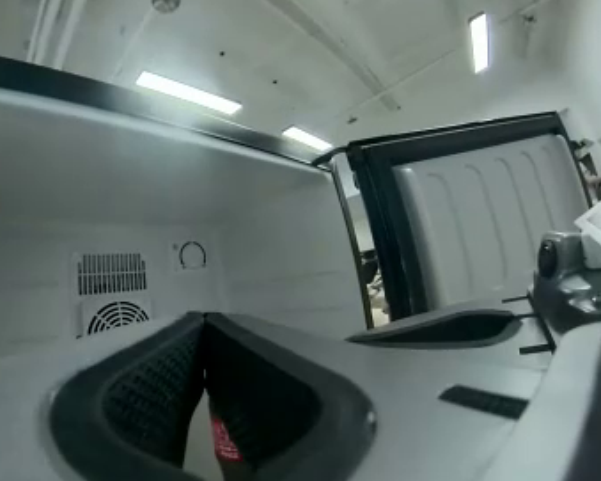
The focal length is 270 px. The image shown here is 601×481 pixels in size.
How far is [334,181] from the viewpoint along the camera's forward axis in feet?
1.038

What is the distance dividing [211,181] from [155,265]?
0.166 m

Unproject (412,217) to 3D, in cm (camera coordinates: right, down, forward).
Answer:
(11.9, -2.1, 29.7)

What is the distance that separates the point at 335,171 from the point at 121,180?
0.762ft

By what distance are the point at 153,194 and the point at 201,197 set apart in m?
0.056

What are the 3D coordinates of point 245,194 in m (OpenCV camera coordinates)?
(-0.060, -0.051, 0.295)

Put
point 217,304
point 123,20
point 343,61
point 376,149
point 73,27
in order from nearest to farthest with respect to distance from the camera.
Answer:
1. point 376,149
2. point 217,304
3. point 73,27
4. point 123,20
5. point 343,61

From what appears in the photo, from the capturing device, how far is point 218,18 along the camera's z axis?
175.7cm

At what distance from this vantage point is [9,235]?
16.9cm

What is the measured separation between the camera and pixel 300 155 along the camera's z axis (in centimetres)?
26.6

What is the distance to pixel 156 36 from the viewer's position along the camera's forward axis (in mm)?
1667

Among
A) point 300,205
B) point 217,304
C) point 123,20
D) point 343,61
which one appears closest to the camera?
point 300,205

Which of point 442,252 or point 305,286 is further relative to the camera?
point 305,286

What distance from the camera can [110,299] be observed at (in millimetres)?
263

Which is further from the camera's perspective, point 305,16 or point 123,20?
point 305,16

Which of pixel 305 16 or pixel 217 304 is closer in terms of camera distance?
pixel 217 304

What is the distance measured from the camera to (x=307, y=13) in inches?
76.02

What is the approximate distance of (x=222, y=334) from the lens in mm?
98

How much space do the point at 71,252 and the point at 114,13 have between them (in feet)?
7.898

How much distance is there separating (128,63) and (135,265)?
264.2cm

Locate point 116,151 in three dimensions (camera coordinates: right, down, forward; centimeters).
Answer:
(-11.3, -5.4, 13.4)

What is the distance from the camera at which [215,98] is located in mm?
2237

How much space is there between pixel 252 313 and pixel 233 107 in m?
2.612
